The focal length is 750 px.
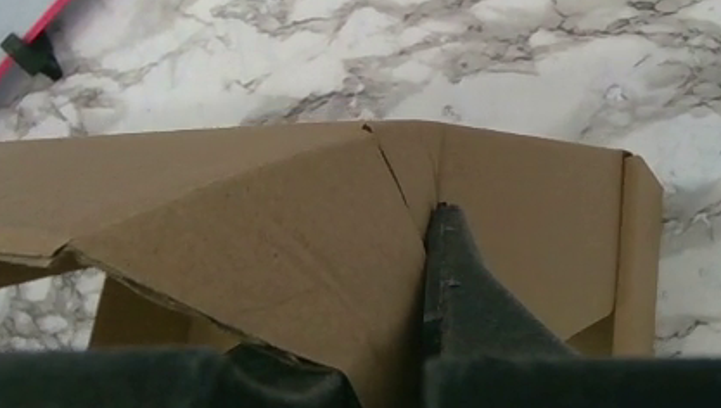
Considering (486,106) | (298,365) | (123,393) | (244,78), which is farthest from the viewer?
(244,78)

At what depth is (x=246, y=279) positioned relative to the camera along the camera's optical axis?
0.09m

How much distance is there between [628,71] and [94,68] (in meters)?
0.37

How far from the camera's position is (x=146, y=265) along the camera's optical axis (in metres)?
0.08

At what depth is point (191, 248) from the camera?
84 mm

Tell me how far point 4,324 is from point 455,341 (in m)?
0.50

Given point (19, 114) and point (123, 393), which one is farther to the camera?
point (19, 114)

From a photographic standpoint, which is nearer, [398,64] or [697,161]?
[697,161]

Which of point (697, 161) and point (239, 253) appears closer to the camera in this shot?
point (239, 253)

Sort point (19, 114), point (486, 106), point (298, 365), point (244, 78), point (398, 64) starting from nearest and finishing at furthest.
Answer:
1. point (298, 365)
2. point (486, 106)
3. point (398, 64)
4. point (244, 78)
5. point (19, 114)

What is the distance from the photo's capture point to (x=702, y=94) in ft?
1.06

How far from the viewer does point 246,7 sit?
48.0 cm

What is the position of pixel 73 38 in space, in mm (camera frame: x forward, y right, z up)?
(559, -205, 120)

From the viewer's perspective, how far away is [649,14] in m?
0.34

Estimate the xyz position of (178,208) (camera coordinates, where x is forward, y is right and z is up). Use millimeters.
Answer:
(85, -19, 0)

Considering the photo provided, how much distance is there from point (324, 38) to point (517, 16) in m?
0.12

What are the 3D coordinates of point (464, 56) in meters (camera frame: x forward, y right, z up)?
(0.392, 0.055, 0.079)

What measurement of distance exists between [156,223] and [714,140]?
29.7cm

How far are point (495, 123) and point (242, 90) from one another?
0.554ft

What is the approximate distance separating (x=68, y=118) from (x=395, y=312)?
19.58 inches

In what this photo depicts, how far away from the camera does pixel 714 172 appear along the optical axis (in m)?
0.32

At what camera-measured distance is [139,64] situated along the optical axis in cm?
51.7

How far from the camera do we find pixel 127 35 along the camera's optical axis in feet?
1.74
